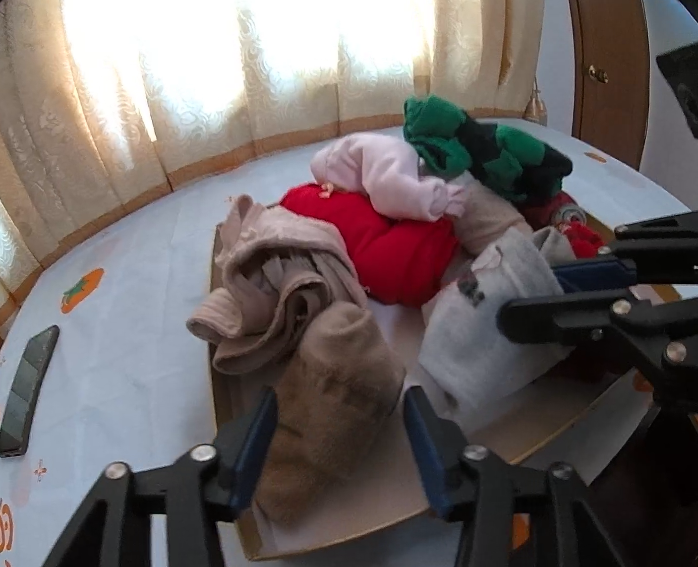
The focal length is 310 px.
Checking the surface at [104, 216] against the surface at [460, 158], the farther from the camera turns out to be the surface at [104, 216].
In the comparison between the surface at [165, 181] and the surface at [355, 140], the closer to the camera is the surface at [355, 140].
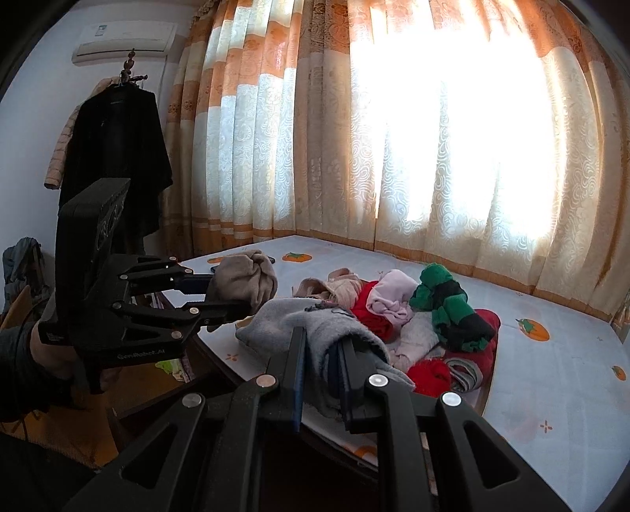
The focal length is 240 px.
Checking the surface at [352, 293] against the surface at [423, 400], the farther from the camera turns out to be the surface at [352, 293].
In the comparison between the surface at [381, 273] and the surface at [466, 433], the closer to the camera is the surface at [466, 433].
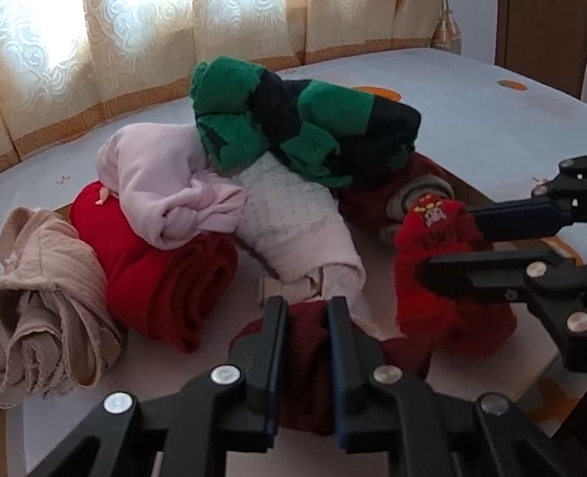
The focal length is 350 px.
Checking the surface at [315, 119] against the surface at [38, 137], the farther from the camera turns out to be the surface at [38, 137].
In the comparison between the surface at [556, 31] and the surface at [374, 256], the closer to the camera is the surface at [374, 256].
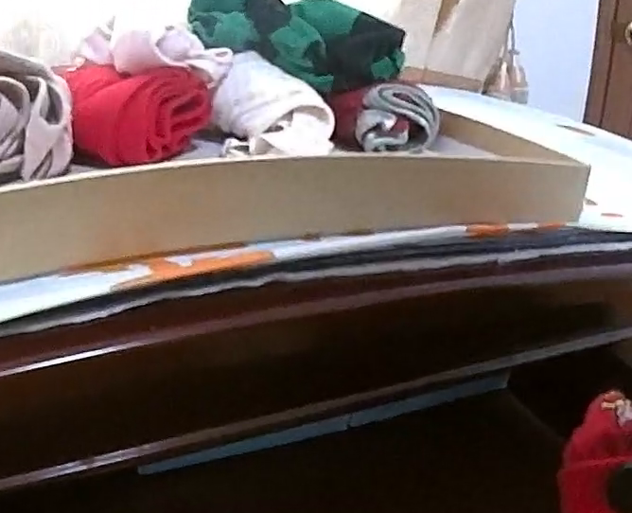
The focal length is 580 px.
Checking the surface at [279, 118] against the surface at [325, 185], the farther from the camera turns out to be the surface at [279, 118].
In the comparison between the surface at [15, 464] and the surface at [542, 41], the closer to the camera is the surface at [15, 464].
